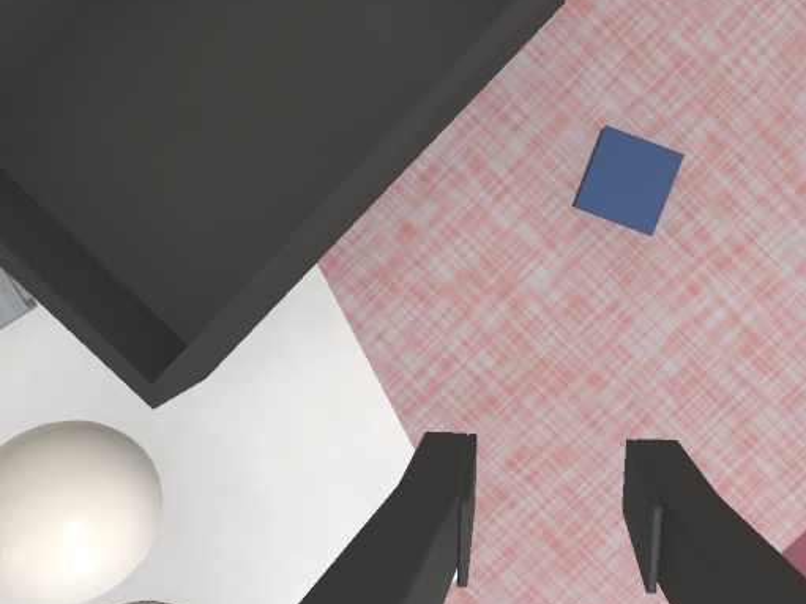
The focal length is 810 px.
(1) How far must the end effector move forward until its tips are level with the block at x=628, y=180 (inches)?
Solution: 4.6 inches.
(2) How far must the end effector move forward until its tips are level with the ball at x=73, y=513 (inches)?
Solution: 3.3 inches.
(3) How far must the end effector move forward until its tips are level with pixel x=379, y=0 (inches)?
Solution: 5.7 inches.
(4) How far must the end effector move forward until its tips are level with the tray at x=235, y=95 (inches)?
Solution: 5.6 inches.
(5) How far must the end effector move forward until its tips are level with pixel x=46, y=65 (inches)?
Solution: 5.7 inches.
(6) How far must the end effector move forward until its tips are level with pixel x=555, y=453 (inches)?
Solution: 5.3 inches.
